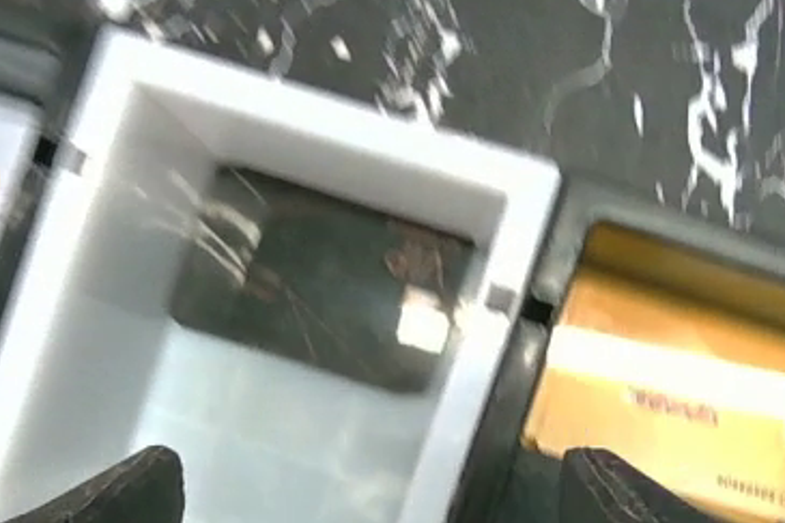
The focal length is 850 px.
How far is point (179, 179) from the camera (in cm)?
25.7
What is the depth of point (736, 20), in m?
0.277
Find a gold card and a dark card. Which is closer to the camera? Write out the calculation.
Gold card: at (693, 392), depth ~ 25.2 cm
Dark card: at (317, 274), depth ~ 27.8 cm
Compare the depths: 25.2 < 27.8
Answer: gold card
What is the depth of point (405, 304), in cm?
27.6
